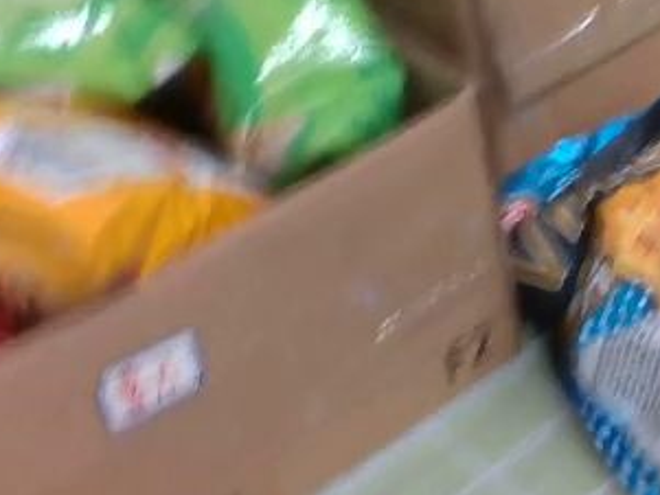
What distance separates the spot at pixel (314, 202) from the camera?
47.1 centimeters
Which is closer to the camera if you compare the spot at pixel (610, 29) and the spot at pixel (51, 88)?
The spot at pixel (51, 88)
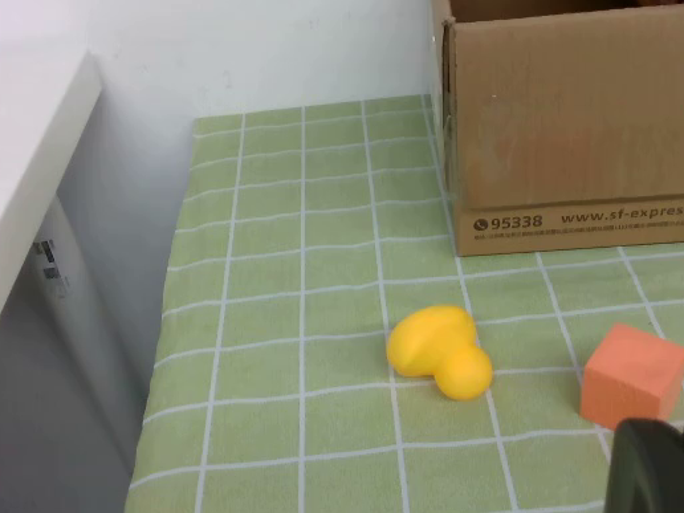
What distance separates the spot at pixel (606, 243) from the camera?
47.4 centimeters
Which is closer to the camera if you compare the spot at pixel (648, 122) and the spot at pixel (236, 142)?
The spot at pixel (648, 122)
